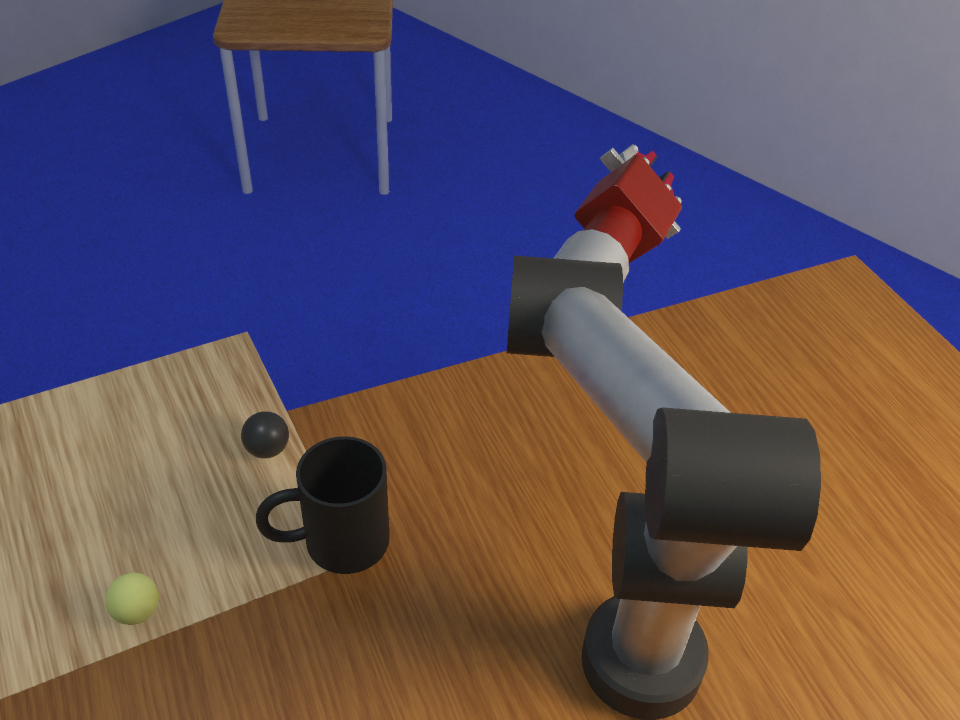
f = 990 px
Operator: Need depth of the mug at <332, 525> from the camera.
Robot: about 0.774 meters
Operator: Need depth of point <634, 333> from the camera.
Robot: about 0.626 meters
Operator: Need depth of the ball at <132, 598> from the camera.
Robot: about 0.757 meters
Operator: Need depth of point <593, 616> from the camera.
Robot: about 0.767 meters
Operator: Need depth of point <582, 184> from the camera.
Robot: about 2.843 meters
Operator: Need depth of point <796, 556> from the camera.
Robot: about 0.853 meters
